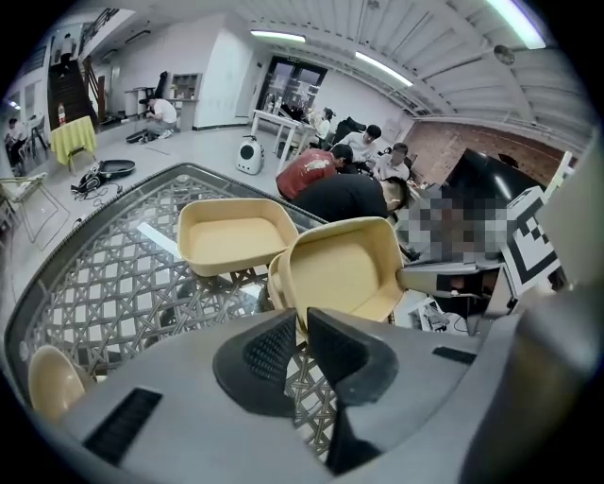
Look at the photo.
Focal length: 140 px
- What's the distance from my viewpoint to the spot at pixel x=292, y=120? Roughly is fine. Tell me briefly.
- Estimated at 138 cm.
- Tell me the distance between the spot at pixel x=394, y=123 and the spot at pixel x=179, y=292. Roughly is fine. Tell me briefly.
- Close to 548 cm.
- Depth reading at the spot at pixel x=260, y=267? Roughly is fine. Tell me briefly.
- Somewhere near 22 cm.
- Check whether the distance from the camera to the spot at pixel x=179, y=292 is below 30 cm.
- yes
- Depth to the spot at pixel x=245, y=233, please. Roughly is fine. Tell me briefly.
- About 24 cm.
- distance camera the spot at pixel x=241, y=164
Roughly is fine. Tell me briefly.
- 157 cm.
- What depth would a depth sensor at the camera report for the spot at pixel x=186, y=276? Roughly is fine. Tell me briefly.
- 17 cm.
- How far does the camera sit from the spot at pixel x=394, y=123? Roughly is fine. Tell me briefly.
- Around 306 cm.
